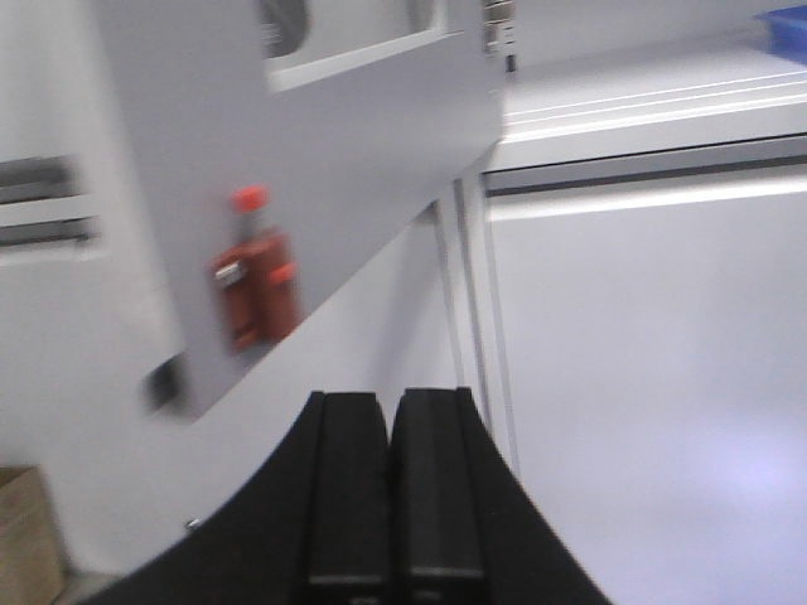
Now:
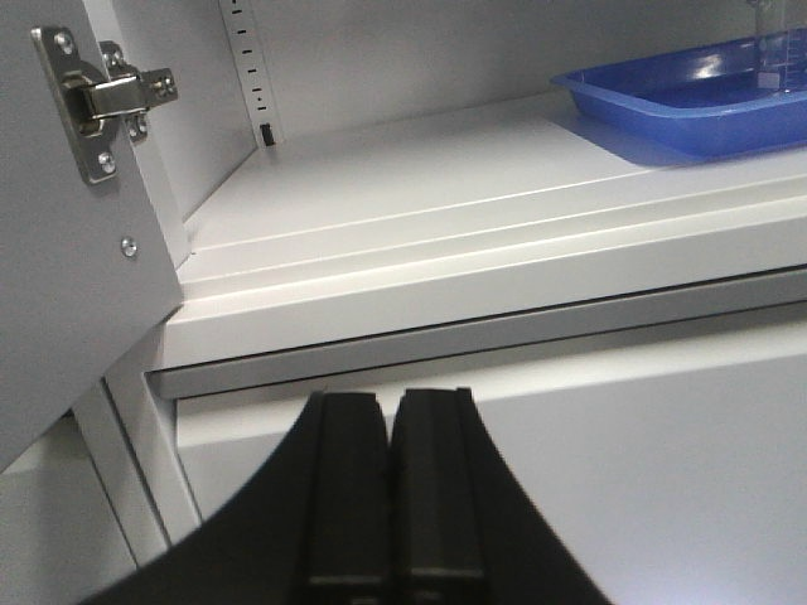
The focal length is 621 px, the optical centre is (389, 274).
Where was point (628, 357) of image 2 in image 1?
[783, 180]
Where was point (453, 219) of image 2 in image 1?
[671, 96]
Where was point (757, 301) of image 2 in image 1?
out of view
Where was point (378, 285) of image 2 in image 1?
[626, 125]
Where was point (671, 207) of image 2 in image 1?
out of view
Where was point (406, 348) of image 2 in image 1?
[638, 166]
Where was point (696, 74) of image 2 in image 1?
out of view
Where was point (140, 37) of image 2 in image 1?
out of view
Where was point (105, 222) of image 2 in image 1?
[486, 77]
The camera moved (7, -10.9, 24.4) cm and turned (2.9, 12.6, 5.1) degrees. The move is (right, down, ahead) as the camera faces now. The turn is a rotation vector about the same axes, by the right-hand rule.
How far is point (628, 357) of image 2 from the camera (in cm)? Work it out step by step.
In image 1: (783, 180)
Lens distortion: small
Without the rotation = (783, 180) rotated by (-2.9, -12.6, -5.1) degrees = (604, 195)
Parallax in y = 195 - 357 = -162 px
Pixels from centre = 195 - 274 = -79 px
Depth = (focal length * move down - pixels from centre * move ahead) / parallax = (621 * (-10.9) - (-79) * 24.4) / (-162) = (-6768.9 - (-1927.6)) / (-162) = -4841.3 / (-162) = 29.9 cm
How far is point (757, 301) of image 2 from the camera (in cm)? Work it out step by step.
In image 1: out of view, so can't triangulate
Depth by eye ~ 28.8 cm
